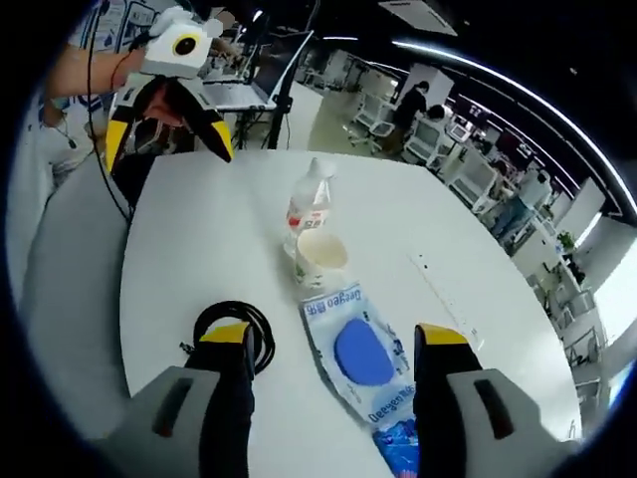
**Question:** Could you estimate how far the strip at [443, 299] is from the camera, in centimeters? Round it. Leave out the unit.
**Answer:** 39

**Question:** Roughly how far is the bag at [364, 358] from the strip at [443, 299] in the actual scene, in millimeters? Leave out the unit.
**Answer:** 241

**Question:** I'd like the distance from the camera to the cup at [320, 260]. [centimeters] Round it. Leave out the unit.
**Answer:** 27

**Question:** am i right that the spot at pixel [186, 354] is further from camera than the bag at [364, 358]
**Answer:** no

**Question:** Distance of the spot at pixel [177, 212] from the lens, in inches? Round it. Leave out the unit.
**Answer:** 13

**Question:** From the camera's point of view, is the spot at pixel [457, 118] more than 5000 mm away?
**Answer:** no

